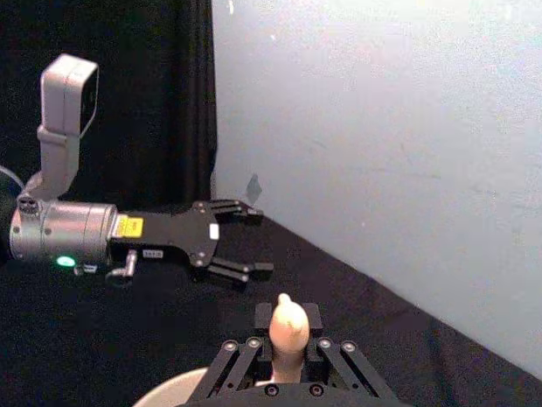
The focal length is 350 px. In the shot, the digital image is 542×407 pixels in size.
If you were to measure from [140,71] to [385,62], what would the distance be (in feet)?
1.993

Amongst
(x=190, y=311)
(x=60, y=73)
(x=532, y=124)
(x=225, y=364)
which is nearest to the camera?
(x=225, y=364)

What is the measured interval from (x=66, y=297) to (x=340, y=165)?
17.51 inches

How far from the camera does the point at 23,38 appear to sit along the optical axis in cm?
69.5

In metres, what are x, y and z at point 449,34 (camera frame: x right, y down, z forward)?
(0.207, -0.196, 0.396)

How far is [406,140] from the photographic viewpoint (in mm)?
460

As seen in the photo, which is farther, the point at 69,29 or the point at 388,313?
the point at 69,29

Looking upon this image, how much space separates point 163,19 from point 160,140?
291 millimetres

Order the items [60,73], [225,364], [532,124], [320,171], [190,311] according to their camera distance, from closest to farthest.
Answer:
1. [225,364]
2. [60,73]
3. [532,124]
4. [190,311]
5. [320,171]

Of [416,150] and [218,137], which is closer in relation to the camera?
[416,150]

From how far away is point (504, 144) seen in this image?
1.191 ft

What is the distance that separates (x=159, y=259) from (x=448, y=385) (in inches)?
12.19

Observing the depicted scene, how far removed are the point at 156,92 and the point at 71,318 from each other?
0.617 m

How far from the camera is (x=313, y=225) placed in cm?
64.4

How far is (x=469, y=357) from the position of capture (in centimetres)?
37.5

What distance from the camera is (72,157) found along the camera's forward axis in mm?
262

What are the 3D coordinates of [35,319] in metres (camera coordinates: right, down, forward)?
(-0.281, 0.138, 0.406)

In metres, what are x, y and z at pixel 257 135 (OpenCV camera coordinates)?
(-0.030, -0.152, 0.767)

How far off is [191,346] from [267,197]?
0.428 m

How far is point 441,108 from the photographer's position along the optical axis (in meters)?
0.414

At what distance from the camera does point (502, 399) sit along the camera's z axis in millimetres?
324

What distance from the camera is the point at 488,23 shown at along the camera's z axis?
14.25 inches
